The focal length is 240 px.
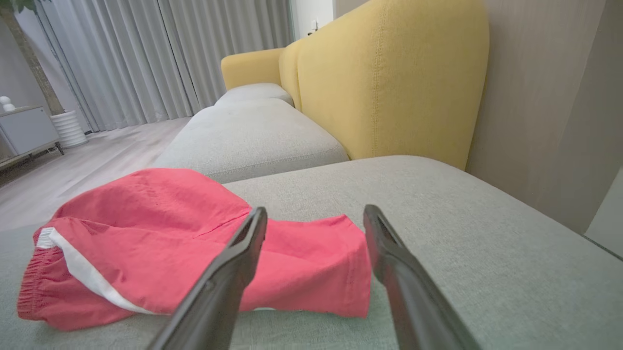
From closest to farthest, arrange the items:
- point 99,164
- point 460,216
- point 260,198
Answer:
point 460,216
point 260,198
point 99,164

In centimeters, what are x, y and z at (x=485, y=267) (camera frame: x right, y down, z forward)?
(16.0, 6.6, 21.7)

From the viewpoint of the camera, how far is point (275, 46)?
3180 mm

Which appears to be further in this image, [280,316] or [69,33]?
[69,33]

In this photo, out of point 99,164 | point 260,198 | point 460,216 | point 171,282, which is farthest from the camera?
point 99,164

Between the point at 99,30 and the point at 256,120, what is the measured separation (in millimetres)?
3419

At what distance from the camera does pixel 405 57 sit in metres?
0.500

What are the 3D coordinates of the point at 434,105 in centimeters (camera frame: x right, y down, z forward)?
(28.6, -21.1, 55.6)

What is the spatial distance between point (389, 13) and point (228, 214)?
51.5 cm

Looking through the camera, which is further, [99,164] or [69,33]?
[69,33]

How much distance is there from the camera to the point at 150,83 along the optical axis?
10.069ft

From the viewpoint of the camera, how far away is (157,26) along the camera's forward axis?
281.7cm

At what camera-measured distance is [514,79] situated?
0.514 meters

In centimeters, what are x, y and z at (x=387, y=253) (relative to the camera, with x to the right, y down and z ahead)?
(2.5, 2.0, 8.1)

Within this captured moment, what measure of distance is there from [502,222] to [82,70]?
14.131 feet

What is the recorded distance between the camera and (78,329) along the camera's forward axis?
190 mm

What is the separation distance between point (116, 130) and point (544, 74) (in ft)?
13.512

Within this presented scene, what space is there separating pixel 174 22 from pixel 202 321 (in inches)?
152.51

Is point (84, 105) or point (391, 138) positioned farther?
point (84, 105)

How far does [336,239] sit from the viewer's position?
0.211 m

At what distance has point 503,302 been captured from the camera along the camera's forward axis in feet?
0.613

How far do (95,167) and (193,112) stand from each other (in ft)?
5.899

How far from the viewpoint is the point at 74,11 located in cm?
256.8
